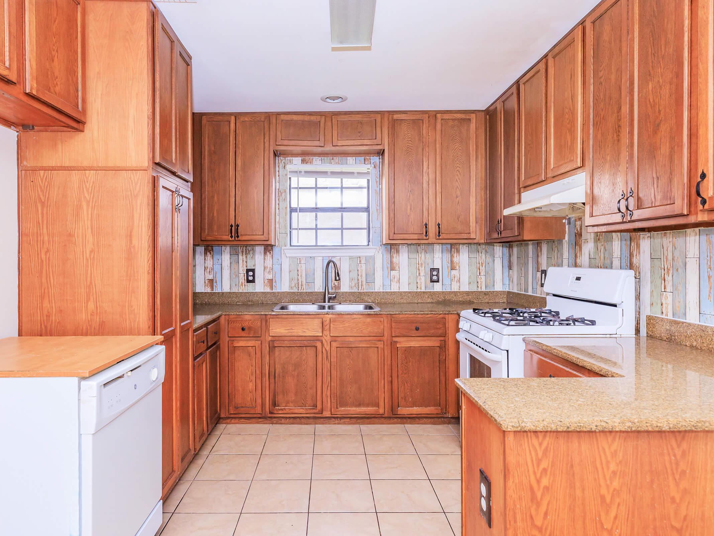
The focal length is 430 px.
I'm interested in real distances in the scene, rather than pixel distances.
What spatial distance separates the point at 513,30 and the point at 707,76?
43.0 inches

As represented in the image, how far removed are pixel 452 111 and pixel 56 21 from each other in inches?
103

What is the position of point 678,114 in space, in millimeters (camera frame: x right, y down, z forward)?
(1121, -537, 1495)

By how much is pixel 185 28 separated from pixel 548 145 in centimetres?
206

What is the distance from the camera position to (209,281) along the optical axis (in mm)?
3652

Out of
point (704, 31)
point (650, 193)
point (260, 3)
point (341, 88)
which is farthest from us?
point (341, 88)

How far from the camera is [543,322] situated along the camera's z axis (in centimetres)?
226

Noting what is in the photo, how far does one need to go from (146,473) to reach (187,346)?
81 centimetres

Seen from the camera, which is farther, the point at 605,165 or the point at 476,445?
the point at 605,165

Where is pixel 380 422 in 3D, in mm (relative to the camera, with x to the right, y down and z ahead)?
(173, 1163, 3201)

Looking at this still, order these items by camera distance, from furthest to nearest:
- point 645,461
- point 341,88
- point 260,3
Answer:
point 341,88, point 260,3, point 645,461

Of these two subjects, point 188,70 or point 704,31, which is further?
point 188,70

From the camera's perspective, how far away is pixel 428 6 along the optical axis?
6.55 ft

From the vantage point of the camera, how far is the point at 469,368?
9.09 feet

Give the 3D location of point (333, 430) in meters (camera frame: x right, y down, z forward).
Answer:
(-0.17, 1.18, 3.08)

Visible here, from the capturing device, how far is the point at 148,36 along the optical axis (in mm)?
1905

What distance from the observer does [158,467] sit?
1.82 m

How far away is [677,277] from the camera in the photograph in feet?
6.36

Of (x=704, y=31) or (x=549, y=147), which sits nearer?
(x=704, y=31)

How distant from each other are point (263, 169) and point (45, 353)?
7.14 ft

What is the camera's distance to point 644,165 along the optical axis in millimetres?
1676

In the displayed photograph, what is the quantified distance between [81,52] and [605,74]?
2337mm

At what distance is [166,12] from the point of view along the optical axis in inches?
80.6
